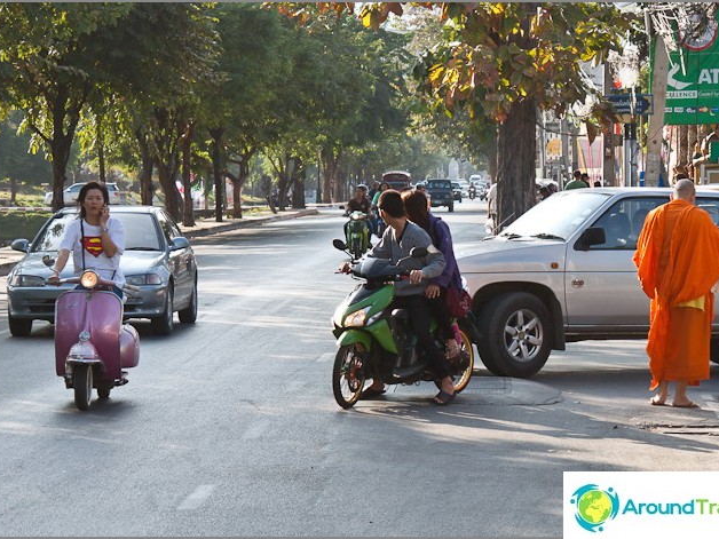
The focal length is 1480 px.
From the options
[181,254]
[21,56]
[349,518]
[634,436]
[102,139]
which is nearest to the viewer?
[349,518]

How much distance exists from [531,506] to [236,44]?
144ft

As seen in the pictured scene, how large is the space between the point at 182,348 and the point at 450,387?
455cm

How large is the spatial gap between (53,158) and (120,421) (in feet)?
98.9

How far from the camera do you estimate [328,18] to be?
6248 cm

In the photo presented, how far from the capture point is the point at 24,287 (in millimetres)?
16605

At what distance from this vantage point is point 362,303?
1136 cm

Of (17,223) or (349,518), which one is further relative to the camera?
(17,223)

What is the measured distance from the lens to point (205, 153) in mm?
69239

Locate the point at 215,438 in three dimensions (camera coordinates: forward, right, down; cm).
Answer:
(989, -96, 113)

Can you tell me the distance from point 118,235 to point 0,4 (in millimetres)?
18447

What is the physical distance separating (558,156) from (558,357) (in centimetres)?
5550

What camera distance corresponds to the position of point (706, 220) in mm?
11825

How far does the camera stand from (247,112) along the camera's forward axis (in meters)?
57.1

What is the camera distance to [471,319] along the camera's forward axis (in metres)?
12.3

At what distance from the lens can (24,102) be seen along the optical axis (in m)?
41.6

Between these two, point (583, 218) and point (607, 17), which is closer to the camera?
point (583, 218)

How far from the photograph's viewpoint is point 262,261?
3205 centimetres

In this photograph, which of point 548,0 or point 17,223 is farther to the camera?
point 17,223

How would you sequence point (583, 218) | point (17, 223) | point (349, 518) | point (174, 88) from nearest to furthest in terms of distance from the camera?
point (349, 518) → point (583, 218) → point (174, 88) → point (17, 223)

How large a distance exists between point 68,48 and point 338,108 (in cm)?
3060

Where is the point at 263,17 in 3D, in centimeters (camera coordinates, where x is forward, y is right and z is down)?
(5102, -330, -869)

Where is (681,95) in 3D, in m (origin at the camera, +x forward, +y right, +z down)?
(28.27, 6.17, -3.33)
